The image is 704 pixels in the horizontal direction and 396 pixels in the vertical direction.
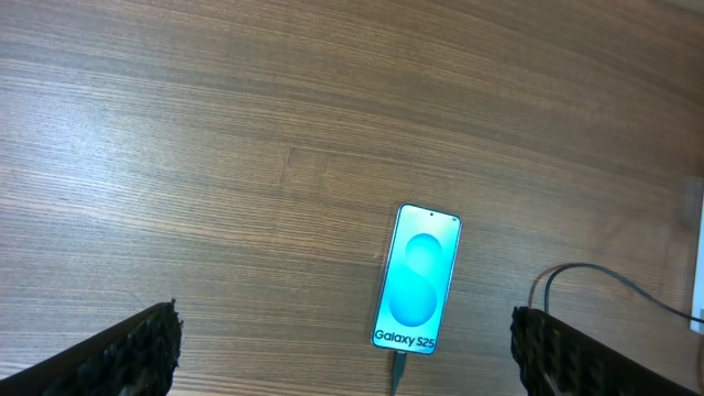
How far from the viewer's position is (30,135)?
302 mm

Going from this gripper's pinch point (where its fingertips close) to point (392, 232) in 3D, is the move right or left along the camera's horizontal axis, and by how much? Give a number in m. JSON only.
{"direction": "right", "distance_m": 0.042}

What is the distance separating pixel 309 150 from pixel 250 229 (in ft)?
0.315

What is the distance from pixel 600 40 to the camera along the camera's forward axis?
17.39 inches

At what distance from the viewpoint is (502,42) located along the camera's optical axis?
16.14 inches

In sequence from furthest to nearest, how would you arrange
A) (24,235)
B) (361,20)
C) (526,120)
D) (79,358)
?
(526,120), (361,20), (24,235), (79,358)

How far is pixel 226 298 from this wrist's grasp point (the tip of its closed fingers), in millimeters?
269

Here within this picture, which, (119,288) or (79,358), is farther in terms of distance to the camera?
(119,288)

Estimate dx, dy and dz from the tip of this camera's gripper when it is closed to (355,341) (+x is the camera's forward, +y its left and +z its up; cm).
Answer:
(26.0, -0.4, -10.8)

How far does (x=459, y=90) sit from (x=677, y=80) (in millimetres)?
321

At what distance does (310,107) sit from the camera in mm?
357

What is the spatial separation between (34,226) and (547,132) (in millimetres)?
523

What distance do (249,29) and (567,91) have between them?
0.371 m

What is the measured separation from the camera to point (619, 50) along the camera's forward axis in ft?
1.470

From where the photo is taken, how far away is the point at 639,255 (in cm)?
43.9

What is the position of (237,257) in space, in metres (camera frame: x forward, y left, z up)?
(0.334, 0.109, -0.055)

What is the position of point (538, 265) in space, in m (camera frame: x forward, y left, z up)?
(0.405, -0.213, -0.076)

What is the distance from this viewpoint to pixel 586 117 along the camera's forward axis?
431mm

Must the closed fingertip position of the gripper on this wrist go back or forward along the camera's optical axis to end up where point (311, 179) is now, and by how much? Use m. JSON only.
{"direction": "forward", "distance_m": 0.259}

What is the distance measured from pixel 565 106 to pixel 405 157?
218 mm

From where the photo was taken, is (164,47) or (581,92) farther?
(581,92)

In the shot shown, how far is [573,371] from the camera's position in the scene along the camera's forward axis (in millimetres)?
74

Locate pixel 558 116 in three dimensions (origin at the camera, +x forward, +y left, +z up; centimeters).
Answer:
(42.2, -24.5, 9.9)

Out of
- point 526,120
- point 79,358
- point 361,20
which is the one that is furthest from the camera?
point 526,120

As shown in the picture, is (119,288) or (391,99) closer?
(119,288)

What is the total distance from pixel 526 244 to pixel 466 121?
0.155 m

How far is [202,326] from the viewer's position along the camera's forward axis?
32.5 centimetres
